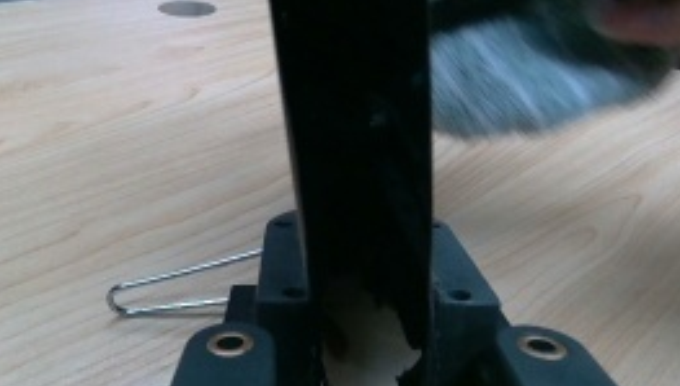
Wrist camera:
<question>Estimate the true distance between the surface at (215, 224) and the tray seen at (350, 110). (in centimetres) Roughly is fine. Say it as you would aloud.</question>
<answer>eighteen centimetres</answer>
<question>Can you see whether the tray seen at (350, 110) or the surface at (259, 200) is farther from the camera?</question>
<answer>the surface at (259, 200)</answer>
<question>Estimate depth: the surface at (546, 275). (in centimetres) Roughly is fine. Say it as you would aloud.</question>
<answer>twenty-three centimetres</answer>
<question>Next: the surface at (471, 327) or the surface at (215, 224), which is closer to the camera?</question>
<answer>the surface at (471, 327)</answer>
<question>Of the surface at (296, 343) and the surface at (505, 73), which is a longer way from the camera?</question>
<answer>the surface at (505, 73)</answer>
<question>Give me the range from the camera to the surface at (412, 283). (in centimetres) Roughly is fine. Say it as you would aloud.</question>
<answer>seven centimetres</answer>
